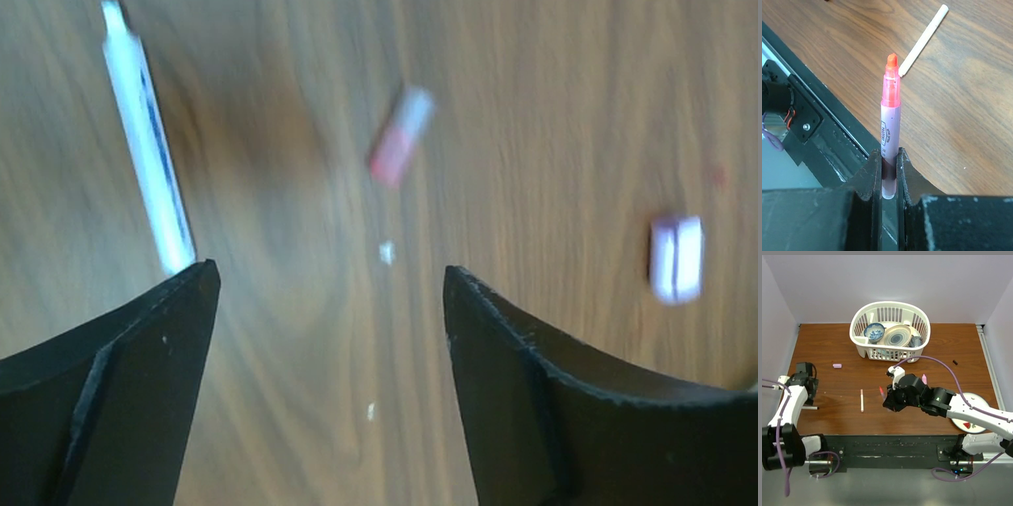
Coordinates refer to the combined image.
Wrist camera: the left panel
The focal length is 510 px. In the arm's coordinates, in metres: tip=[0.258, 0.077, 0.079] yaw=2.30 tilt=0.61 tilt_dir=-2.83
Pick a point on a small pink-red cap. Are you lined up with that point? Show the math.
Small pink-red cap: at (399, 135)
Going straight down, the gripper lands at: (287, 206)
Error right in the image ~ 0.048 m
Error up in the image ~ 0.028 m
Image right, in the arm's axes = (cos(yaw), sin(yaw)) = (cos(2.30), sin(2.30)) = (-0.666, 0.746)
Image up, in the arm's axes = (-sin(yaw), cos(yaw)) = (-0.746, -0.666)
Move = error right * image right + error up * image up = 0.048 * (-0.666, 0.746) + 0.028 * (-0.746, -0.666) = (-0.053, 0.017) m
Goal = tip + move = (0.258, 0.077) + (-0.053, 0.017) = (0.205, 0.094) m
Length of the move = sqrt((-0.053)**2 + 0.017**2) = 0.056 m
Lined up (within 0.02 m)? 0.056 >= 0.02, so no
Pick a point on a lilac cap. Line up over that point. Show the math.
Lilac cap: at (678, 259)
Going straight down, the gripper lands at: (287, 206)
Error right in the image ~ 0.201 m
Error up in the image ~ -0.041 m
Image right, in the arm's axes = (cos(yaw), sin(yaw)) = (cos(2.30), sin(2.30)) = (-0.666, 0.746)
Image up, in the arm's axes = (-sin(yaw), cos(yaw)) = (-0.746, -0.666)
Move = error right * image right + error up * image up = 0.201 * (-0.666, 0.746) + (-0.041) * (-0.746, -0.666) = (-0.103, 0.177) m
Goal = tip + move = (0.258, 0.077) + (-0.103, 0.177) = (0.155, 0.254) m
Length of the move = sqrt((-0.103)**2 + 0.177**2) = 0.205 m
Lined up to begin with (within 0.02 m)? 0.205 >= 0.02, so no
